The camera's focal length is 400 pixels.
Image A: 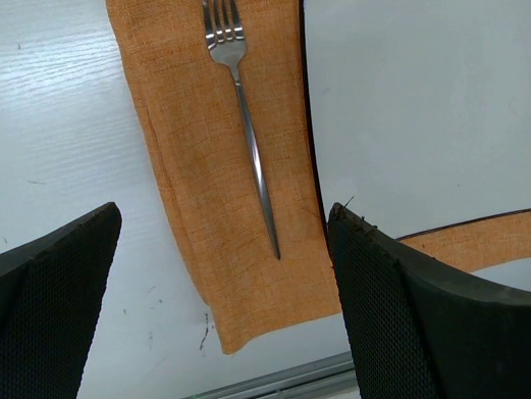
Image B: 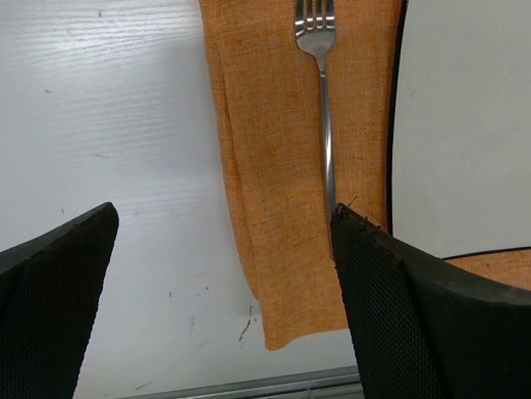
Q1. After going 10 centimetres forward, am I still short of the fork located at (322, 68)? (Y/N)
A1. Y

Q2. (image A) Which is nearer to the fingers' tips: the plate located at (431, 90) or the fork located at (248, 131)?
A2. the fork

